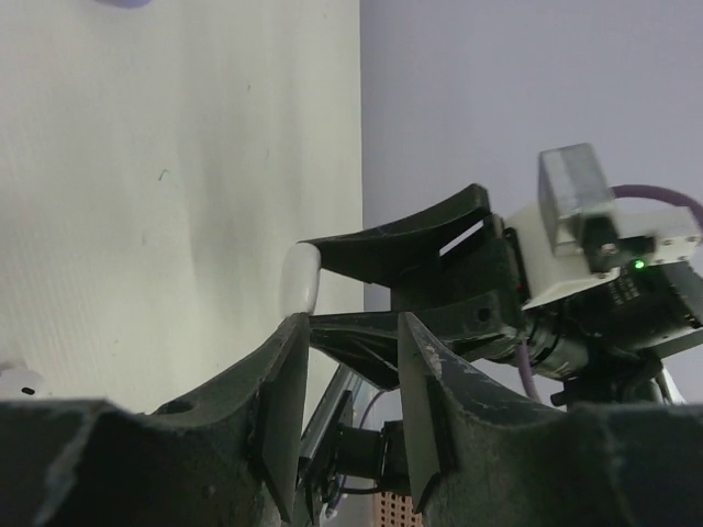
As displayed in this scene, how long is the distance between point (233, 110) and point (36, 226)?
17.1 cm

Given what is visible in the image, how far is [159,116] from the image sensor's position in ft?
0.748

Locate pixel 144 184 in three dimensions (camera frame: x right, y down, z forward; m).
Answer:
(-0.110, -0.040, 0.219)

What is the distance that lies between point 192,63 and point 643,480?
28.6cm

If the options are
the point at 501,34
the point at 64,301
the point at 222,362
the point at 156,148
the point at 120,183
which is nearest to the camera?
the point at 64,301

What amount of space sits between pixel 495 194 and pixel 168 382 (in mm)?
632

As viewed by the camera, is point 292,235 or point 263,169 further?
point 292,235

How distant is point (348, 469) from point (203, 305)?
370 millimetres

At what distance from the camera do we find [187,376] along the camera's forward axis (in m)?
0.262

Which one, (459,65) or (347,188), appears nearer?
(347,188)

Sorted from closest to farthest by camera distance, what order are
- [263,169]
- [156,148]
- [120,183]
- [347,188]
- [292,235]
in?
[120,183] < [156,148] < [263,169] < [292,235] < [347,188]

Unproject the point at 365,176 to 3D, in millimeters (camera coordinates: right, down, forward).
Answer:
(12, -157, 781)

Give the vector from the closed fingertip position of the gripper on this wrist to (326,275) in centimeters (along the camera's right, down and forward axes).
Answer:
(-3.8, -0.4, 39.6)

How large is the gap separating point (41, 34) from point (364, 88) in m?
0.629

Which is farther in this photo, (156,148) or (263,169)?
(263,169)

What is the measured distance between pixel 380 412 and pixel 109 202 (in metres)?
0.809

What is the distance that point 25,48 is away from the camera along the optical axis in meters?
0.156

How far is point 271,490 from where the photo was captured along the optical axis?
7.9 centimetres

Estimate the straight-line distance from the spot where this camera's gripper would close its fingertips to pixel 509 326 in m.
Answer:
0.088

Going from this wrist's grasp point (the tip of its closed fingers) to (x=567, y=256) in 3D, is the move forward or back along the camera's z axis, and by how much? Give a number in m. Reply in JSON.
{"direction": "forward", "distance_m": 0.057}

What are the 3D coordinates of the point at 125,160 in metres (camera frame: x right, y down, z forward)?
(-0.113, -0.049, 0.206)

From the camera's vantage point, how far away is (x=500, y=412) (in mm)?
67

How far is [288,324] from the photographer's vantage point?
0.420 feet

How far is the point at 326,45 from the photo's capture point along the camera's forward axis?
0.503 m

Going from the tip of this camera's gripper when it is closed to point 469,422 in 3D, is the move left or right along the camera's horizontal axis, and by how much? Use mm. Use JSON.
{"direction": "right", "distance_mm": 18}

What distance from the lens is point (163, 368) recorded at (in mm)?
239

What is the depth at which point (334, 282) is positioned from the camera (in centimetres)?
58.3
